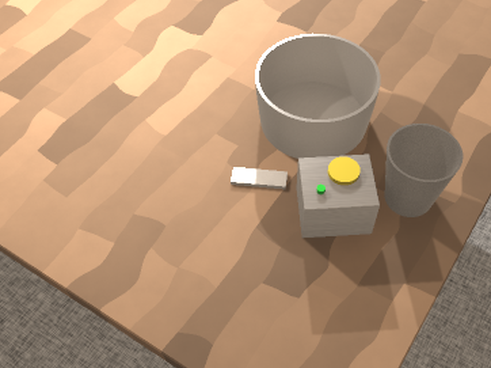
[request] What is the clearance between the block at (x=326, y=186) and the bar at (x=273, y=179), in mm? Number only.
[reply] 14
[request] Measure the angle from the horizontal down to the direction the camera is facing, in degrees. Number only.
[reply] 54
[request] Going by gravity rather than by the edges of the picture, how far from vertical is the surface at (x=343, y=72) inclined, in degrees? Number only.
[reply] 5
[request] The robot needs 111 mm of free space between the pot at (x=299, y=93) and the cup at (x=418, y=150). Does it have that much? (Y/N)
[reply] N
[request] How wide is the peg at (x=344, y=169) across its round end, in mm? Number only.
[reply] 39
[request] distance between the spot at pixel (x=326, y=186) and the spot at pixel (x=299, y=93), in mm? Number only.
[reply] 231
